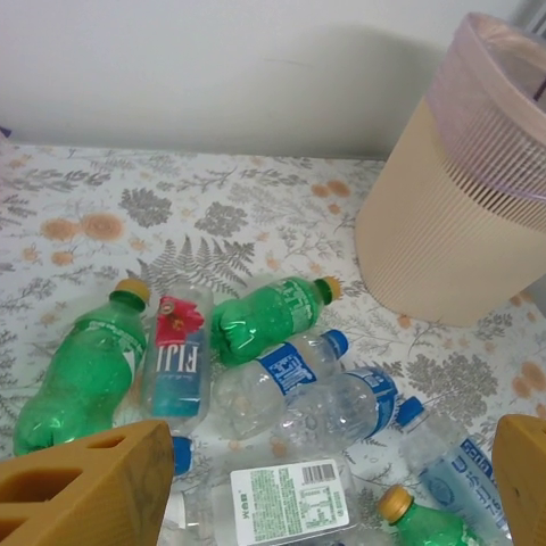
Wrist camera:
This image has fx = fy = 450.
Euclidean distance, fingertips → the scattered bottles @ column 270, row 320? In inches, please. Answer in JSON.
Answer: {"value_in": 13.6}
